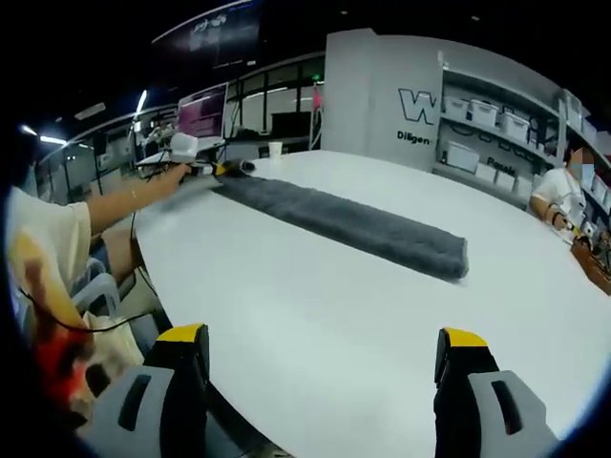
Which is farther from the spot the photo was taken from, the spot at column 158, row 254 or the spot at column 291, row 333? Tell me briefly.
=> The spot at column 158, row 254.
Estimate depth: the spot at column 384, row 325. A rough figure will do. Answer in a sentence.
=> It's roughly 19 cm from the lens.
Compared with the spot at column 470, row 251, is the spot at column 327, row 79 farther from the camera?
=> yes
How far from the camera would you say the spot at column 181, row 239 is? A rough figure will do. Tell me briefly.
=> Estimated at 31 cm.
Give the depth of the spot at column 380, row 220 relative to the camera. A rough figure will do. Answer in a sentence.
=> That's 36 cm.
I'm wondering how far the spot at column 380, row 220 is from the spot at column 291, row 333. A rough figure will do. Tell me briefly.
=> 26 cm
